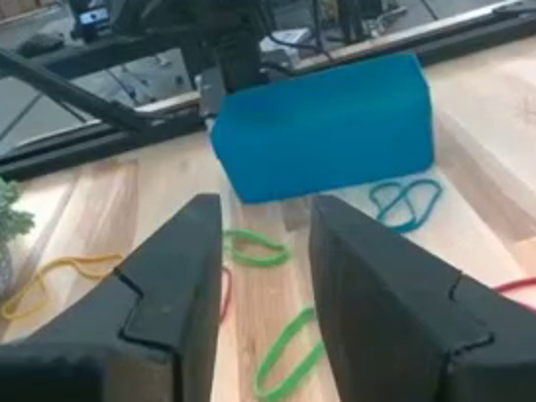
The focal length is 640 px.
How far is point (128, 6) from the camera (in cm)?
57.4
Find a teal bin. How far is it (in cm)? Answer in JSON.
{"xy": [319, 132], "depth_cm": 51.1}
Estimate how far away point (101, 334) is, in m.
0.060
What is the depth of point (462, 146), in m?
0.538
